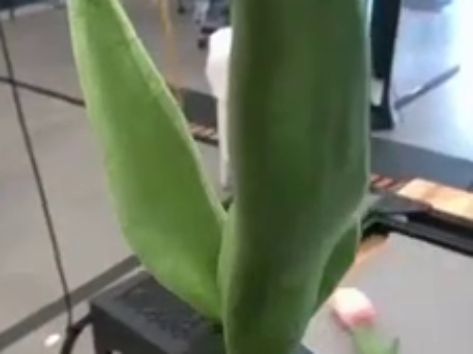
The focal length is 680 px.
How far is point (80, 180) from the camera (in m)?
2.875
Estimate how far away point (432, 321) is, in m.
0.697
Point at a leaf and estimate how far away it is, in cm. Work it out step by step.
Pixel: (167, 211)
Opposite edges: (105, 157), (186, 123)
Span in pixels = √((186 - 105)² + (157 - 123)²) = 88 px
Actual span ≈ 1.3 cm
Distance = focal length · actual span / span in pixels = 680 · 1.3 / 88 = 10.0 cm
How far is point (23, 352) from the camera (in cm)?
193.9
